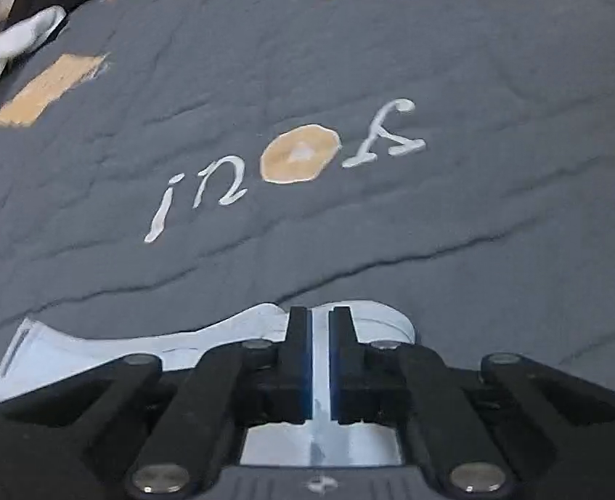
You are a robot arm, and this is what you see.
Prompt: When you look at this picture and think about how far things are from the camera, which would you say is nearer, pixel (x=327, y=39) or pixel (x=156, y=49)?
[A] pixel (x=327, y=39)
[B] pixel (x=156, y=49)
Response: [A] pixel (x=327, y=39)

Prompt: Given 8 inches, is pixel (x=483, y=4) nearer the camera than that?
[A] No
[B] Yes
Response: [A] No

Prompt: Determine whether pixel (x=322, y=126) is positioned farther from the camera than pixel (x=22, y=132).
[A] Yes
[B] No
Response: [B] No

Prompt: Measure pixel (x=483, y=4) to pixel (x=156, y=49), straight line.
[A] 16.9 inches
[B] 35.7 inches
[C] 8.0 inches
[D] 75.6 inches
Response: [A] 16.9 inches

Prompt: How far into the scene is pixel (x=117, y=132), counting from the camera?
[A] 20.4 inches
[B] 13.7 inches
Response: [A] 20.4 inches

Prompt: Report the depth value at pixel (x=365, y=26).
[A] 12.0 inches
[B] 19.8 inches
Response: [B] 19.8 inches

Prompt: distance from pixel (x=117, y=132) to pixel (x=365, y=26)?
[A] 32.5 inches
[B] 10.7 inches
[C] 18.7 inches
Response: [B] 10.7 inches

